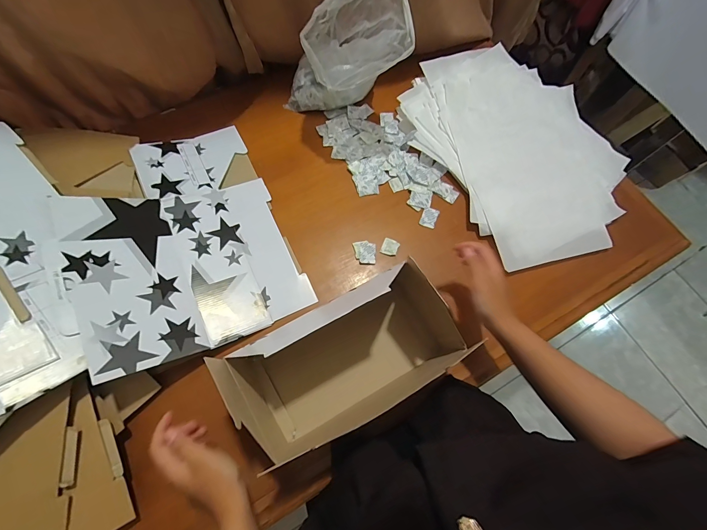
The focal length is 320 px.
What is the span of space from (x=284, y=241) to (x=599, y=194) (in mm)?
598

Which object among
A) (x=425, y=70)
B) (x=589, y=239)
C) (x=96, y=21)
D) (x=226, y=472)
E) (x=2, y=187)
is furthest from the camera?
(x=425, y=70)

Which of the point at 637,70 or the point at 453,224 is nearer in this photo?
the point at 453,224

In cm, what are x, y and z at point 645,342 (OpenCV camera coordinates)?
(116.2, 31.0, 126.3)

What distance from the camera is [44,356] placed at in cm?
37.2

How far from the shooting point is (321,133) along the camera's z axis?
0.659m

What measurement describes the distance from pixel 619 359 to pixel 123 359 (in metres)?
1.606

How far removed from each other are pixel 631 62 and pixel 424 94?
57.1cm

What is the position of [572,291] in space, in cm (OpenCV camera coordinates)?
(38.7, 4.6, 56.0)

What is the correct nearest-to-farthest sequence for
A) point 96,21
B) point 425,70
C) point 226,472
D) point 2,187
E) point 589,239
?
1. point 226,472
2. point 2,187
3. point 96,21
4. point 589,239
5. point 425,70

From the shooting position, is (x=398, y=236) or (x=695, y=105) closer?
(x=398, y=236)

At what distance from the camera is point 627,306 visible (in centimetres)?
130.6

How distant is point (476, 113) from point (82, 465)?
0.854 meters

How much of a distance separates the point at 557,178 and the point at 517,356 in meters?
0.388

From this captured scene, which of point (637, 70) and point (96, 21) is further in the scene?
point (637, 70)

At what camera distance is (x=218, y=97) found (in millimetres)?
737

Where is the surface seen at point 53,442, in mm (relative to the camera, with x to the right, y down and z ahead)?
(-361, 213, 380)

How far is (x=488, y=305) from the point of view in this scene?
413 millimetres

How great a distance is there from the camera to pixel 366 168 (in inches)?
24.74

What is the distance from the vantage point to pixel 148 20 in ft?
1.721

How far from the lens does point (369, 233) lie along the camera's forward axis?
593mm

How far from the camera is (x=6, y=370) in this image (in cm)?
35.0

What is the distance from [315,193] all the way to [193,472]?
1.527 feet
